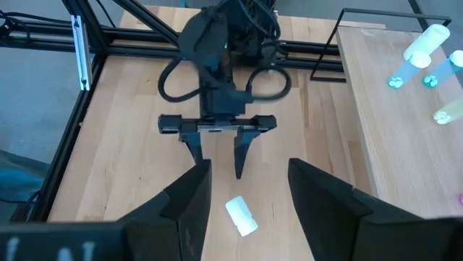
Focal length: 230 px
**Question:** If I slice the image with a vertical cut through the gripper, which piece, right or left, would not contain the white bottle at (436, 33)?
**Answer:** Left

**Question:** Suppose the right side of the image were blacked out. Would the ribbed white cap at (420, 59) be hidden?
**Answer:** Yes

